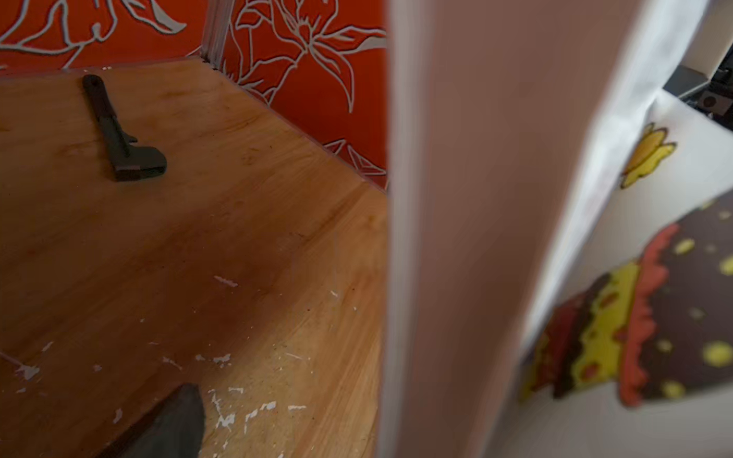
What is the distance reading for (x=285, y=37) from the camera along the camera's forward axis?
74.9 centimetres

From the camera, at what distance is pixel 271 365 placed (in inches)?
15.13

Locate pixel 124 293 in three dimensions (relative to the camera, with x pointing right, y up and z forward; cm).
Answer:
(-24.3, -5.9, 36.5)

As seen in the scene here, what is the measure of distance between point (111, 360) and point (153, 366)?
3.4 cm

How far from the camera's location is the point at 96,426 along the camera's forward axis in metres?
0.29

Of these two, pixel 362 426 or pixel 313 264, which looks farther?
pixel 313 264

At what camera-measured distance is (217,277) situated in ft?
1.39

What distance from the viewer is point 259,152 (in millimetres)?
626

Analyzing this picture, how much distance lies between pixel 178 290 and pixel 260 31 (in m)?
0.61

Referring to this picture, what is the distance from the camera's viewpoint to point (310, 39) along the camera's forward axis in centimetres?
72.9

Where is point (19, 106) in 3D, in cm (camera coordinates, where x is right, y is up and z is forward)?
(-45.4, 15.2, 45.9)

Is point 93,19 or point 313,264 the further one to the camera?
point 93,19

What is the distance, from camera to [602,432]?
0.06 metres

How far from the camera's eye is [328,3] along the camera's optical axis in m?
0.68

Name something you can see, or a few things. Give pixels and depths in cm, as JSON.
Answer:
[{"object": "black wrench", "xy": [116, 134], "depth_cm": 48.1}]

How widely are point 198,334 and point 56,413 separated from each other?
11.4 cm

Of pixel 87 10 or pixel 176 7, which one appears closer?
pixel 87 10

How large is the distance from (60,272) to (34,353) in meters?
0.08
